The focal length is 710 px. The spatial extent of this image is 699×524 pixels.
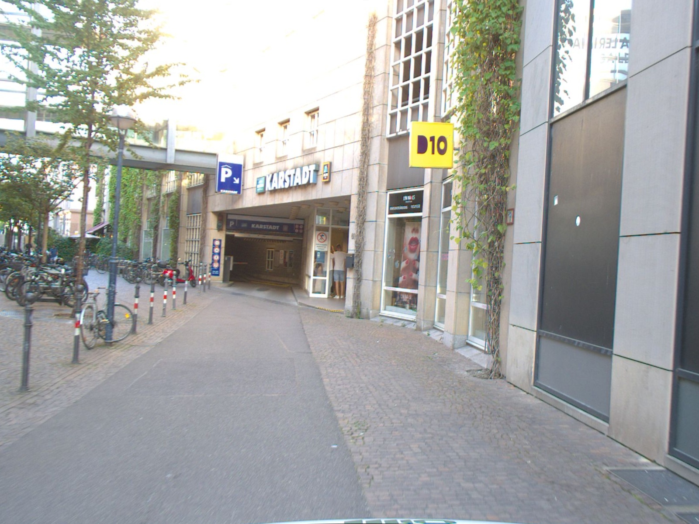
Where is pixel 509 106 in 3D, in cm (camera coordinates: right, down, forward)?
(221, -205, 971)

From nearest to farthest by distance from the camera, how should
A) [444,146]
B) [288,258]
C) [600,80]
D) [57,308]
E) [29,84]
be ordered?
1. [600,80]
2. [444,146]
3. [29,84]
4. [57,308]
5. [288,258]

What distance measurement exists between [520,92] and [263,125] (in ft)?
59.3

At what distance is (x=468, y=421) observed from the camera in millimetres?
6709

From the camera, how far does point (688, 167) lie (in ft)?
17.5

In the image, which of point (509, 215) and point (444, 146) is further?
point (444, 146)

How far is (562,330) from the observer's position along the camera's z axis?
7.56 meters

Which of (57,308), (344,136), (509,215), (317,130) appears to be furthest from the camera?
(317,130)

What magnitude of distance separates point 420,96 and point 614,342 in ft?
39.2

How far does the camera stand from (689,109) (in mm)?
5340

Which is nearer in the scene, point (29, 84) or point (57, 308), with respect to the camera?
point (29, 84)

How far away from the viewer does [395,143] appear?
1842 centimetres

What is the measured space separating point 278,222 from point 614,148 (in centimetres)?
2694

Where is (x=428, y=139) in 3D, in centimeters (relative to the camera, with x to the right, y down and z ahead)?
(148, -219, 1318)

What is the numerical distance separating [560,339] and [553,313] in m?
0.32

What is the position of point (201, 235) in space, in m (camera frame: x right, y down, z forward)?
(-6.88, -1.17, 32.85)

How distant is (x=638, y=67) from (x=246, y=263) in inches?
1487

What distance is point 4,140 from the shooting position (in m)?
27.0

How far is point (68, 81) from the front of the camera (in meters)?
15.3

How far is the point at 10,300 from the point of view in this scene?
18.2m

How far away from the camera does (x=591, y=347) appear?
6.91 metres

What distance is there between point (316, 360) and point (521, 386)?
3199 millimetres
